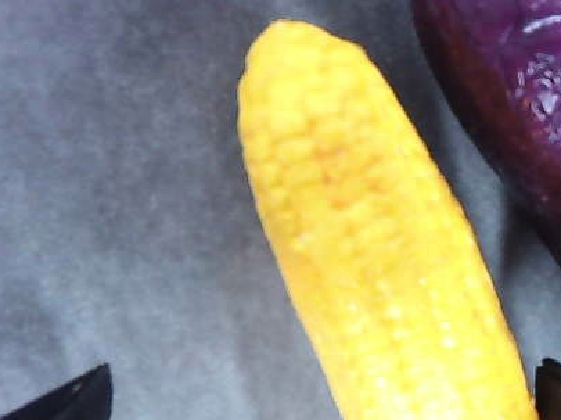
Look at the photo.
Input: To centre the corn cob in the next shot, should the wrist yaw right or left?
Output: right
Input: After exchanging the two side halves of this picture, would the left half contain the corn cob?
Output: yes
